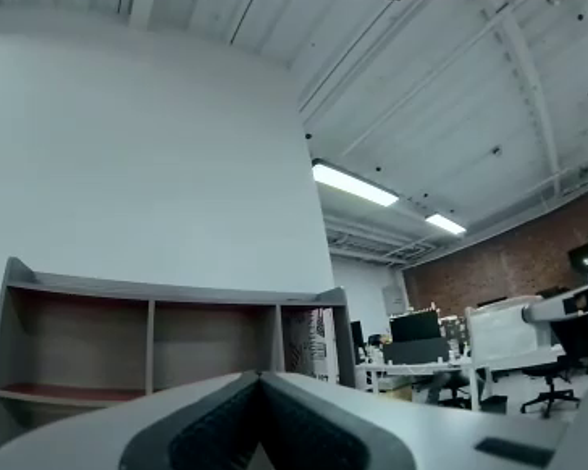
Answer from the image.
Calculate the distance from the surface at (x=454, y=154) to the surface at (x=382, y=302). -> 138.1 in
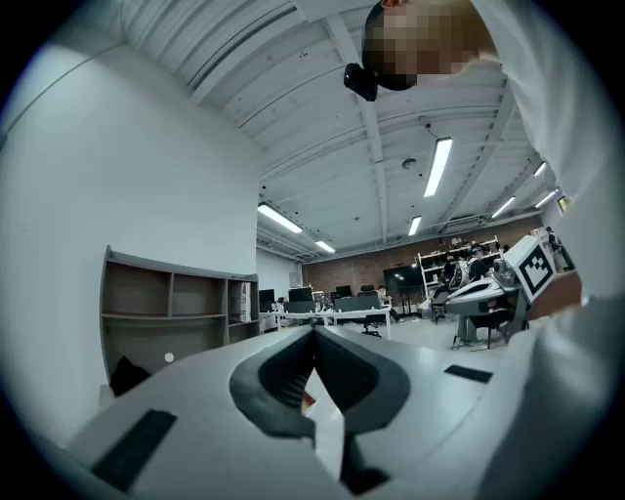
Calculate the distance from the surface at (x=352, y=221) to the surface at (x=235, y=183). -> 127.7 in
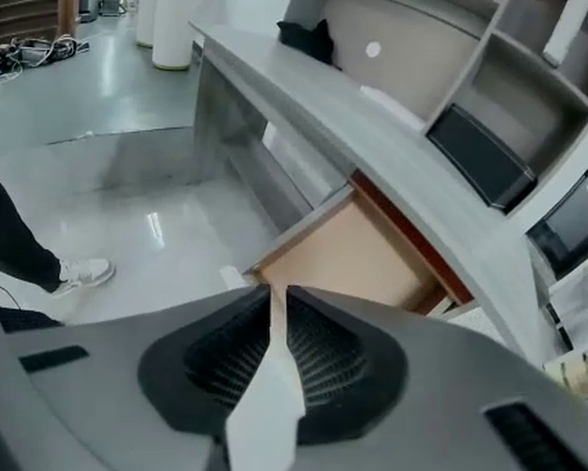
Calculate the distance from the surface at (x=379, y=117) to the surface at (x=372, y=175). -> 9.3 in
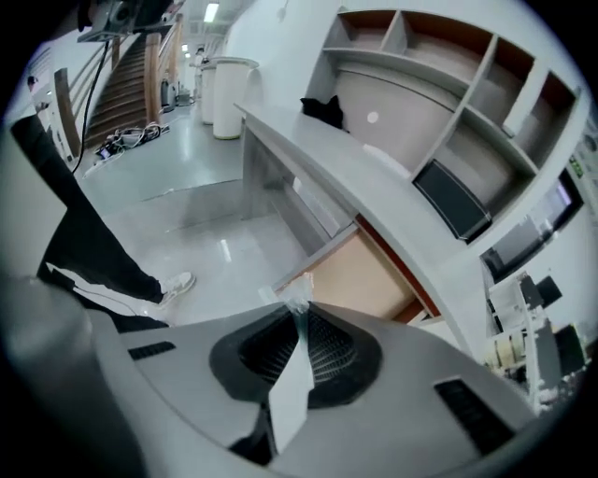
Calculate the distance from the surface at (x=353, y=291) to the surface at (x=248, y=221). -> 34.9 in
